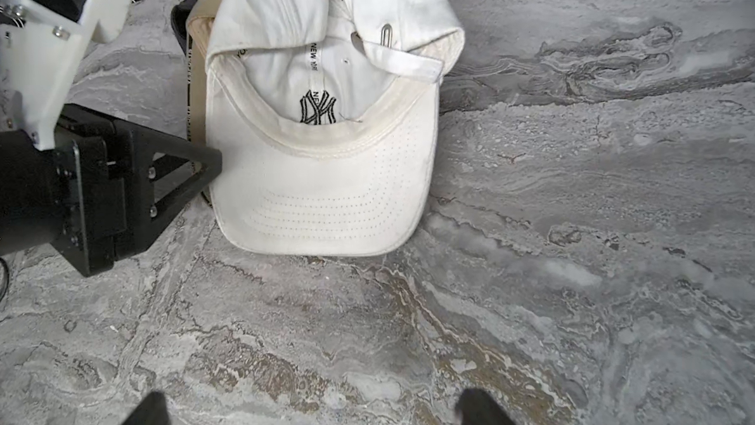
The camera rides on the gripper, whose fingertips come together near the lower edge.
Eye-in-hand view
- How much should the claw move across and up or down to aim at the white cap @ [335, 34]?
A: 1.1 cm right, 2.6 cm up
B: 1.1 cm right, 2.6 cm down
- A
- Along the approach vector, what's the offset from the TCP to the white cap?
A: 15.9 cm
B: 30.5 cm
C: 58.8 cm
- B
